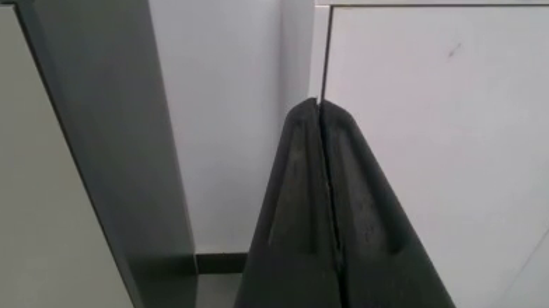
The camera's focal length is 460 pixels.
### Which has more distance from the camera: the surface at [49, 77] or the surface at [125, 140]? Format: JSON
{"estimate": "surface at [125, 140]"}

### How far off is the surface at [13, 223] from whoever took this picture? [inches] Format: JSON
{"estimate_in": 11.3}

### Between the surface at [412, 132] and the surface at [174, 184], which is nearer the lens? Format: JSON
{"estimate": "surface at [412, 132]"}

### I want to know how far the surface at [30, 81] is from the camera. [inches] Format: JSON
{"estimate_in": 8.3}

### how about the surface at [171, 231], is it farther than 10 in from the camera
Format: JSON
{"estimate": true}

